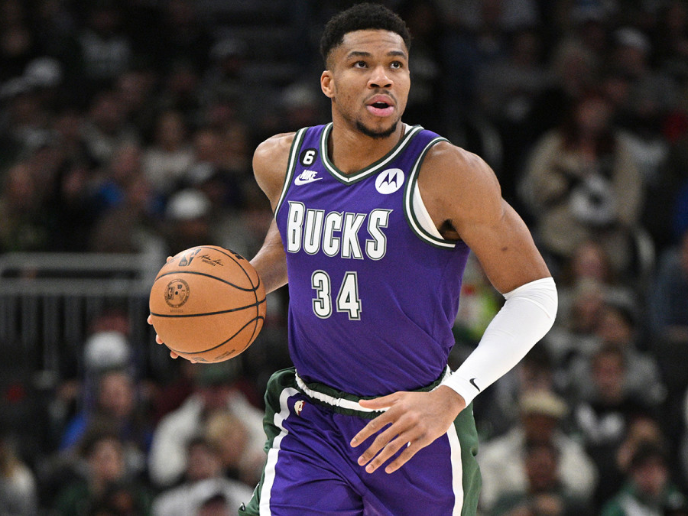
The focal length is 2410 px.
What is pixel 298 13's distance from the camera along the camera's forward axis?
92.4ft

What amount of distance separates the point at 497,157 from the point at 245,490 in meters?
7.53

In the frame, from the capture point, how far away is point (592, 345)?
18871mm

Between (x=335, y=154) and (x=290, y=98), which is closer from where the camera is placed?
(x=335, y=154)

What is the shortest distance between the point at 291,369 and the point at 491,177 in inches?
54.4

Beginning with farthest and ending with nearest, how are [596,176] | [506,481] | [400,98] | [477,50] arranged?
1. [477,50]
2. [596,176]
3. [506,481]
4. [400,98]

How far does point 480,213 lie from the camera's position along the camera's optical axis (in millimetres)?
8480

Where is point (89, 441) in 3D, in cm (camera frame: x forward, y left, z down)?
(1718, 181, 131)

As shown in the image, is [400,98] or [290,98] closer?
[400,98]

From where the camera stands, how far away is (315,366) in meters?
9.08

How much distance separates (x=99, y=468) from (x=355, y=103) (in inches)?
322

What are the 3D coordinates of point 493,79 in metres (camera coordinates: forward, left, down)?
(24.98, -1.55, -1.85)

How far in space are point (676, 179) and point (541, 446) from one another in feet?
21.9

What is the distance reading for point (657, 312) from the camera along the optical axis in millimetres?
20501

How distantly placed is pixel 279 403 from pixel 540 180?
1267 cm

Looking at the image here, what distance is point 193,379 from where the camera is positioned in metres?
18.7

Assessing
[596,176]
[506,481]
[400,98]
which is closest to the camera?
[400,98]

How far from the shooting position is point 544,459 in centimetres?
1641

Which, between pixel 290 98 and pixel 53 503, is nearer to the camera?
pixel 53 503

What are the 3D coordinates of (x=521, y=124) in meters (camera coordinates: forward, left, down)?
(23.62, -1.74, -1.31)

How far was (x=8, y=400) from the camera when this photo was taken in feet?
60.6

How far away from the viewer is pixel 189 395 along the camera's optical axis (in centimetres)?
1854

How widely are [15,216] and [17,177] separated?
0.34m
